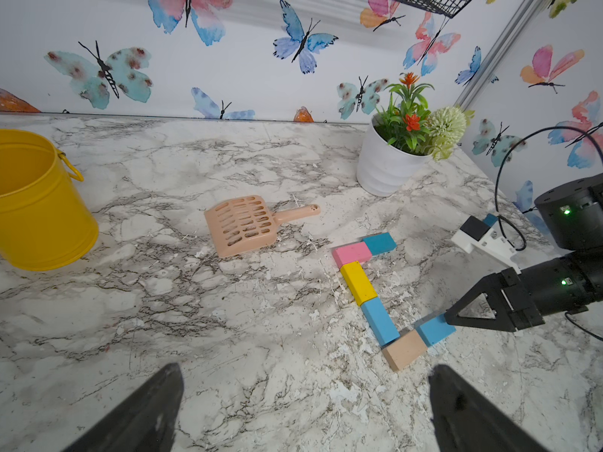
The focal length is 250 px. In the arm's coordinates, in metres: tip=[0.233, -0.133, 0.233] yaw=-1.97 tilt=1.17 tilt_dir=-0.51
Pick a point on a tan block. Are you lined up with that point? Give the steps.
Tan block: pixel (407, 347)
Spot straight below the gripper: (251, 425)
Offset right in the picture ≈ 0.192 m
Offset up in the picture ≈ 0.079 m
Picture right, in the arm's axes = (cos(yaw), sin(yaw)) = (cos(-1.97), sin(-1.97)) = (-0.389, -0.921)
Picture up, in the arm's axes = (-sin(yaw), cos(yaw)) = (0.921, -0.389)
Move = offset right · picture right + offset up · picture up = 0.192 · (-0.389, -0.921) + 0.079 · (0.921, -0.389) = (-0.002, -0.208) m
New position = tip + move = (0.233, -0.133) + (-0.002, -0.208) = (0.231, -0.341) m
Length of the move = √((-0.002)² + (-0.208)²) = 0.208 m
Lined up (within 0.02 m)? 0.208 ≥ 0.02, so no
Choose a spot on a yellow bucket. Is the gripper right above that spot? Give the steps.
Yellow bucket: pixel (3, 162)
Spot straight below the gripper: (251, 425)
Offset right in the picture ≈ -0.299 m
Offset up in the picture ≈ 0.208 m
Picture right, in the arm's axes = (cos(yaw), sin(yaw)) = (cos(-1.97), sin(-1.97)) = (-0.389, -0.921)
Picture up, in the arm's axes = (-sin(yaw), cos(yaw)) = (0.921, -0.389)
Move = offset right · picture right + offset up · picture up = -0.299 · (-0.389, -0.921) + 0.208 · (0.921, -0.389) = (0.308, 0.194) m
New position = tip + move = (0.233, -0.133) + (0.308, 0.194) = (0.541, 0.061) m
Length of the move = √(0.308² + 0.194²) = 0.364 m
Lined up (within 0.02 m)? 0.364 ≥ 0.02, so no
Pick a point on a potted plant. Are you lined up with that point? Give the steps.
Potted plant: pixel (412, 135)
Spot straight below the gripper: (251, 425)
Offset right in the picture ≈ 0.213 m
Offset up in the picture ≈ 0.368 m
Picture right, in the arm's axes = (cos(yaw), sin(yaw)) = (cos(-1.97), sin(-1.97)) = (-0.389, -0.921)
Picture up, in the arm's axes = (-sin(yaw), cos(yaw)) = (0.921, -0.389)
Move = offset right · picture right + offset up · picture up = 0.213 · (-0.389, -0.921) + 0.368 · (0.921, -0.389) = (0.256, -0.339) m
New position = tip + move = (0.233, -0.133) + (0.256, -0.339) = (0.489, -0.472) m
Length of the move = √(0.256² + (-0.339)²) = 0.425 m
Lined up (within 0.02 m)? 0.425 ≥ 0.02, so no
